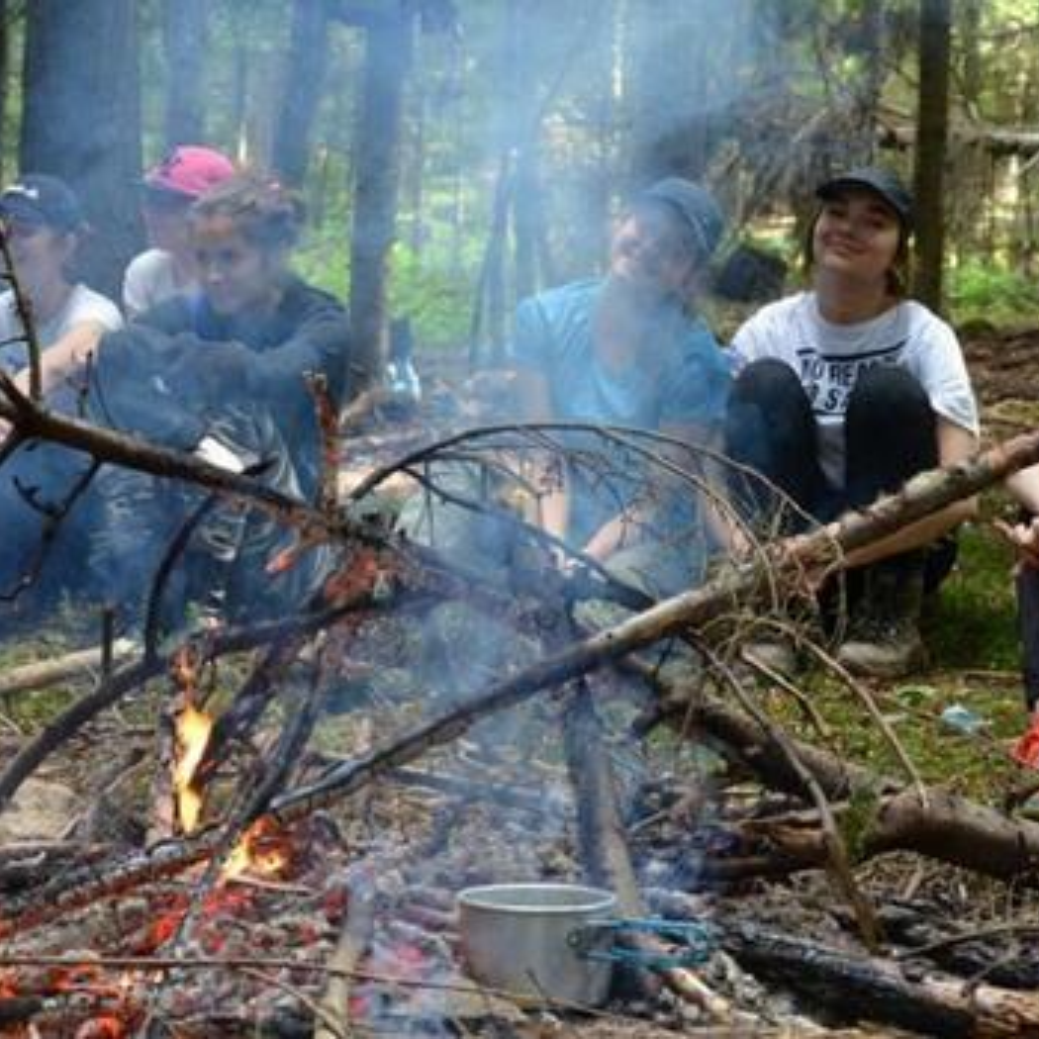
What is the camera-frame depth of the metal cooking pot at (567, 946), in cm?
278.5
